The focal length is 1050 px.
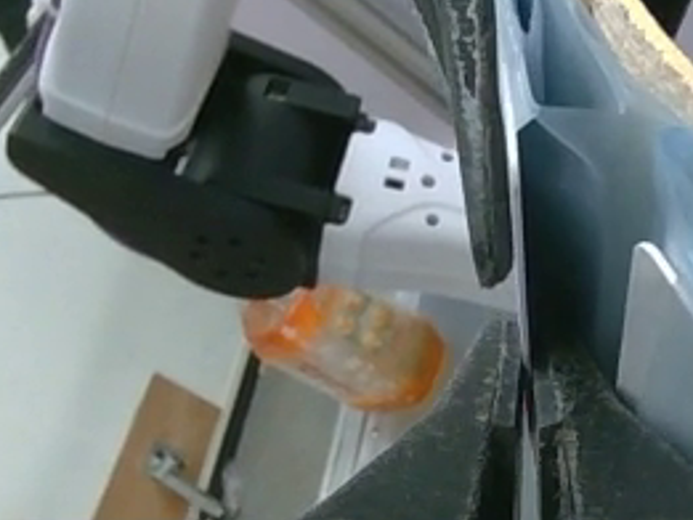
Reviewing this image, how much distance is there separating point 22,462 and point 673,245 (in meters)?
2.79

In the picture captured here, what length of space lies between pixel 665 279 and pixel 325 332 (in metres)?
0.72

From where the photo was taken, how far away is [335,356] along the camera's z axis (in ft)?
2.77

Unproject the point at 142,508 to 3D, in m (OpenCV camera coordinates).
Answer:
(-0.516, 0.641, 2.853)

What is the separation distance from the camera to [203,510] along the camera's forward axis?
292.7cm

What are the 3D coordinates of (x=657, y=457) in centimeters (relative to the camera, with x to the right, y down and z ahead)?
(2.7, 1.8, 9.0)

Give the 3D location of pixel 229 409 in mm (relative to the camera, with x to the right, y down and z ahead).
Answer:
(-319, 423, 3078)

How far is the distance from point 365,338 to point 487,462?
75.5cm

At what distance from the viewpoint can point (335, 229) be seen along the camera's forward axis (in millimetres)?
442

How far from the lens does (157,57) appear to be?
380 millimetres

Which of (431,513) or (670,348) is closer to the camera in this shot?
(431,513)

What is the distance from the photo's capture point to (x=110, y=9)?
36.5cm

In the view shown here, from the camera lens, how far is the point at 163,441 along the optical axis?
293.6 cm

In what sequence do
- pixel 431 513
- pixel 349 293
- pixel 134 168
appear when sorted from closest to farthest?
pixel 431 513, pixel 134 168, pixel 349 293

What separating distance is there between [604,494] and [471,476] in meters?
0.01

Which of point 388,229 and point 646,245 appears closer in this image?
point 646,245

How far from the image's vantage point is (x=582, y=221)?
130 mm

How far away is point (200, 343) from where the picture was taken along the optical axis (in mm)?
3089

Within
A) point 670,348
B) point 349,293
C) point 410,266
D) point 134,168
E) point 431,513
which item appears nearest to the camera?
point 431,513

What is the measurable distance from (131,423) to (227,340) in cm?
37.5

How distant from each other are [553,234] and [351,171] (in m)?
0.31

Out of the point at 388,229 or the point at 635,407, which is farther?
the point at 388,229

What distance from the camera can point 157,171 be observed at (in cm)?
42.1
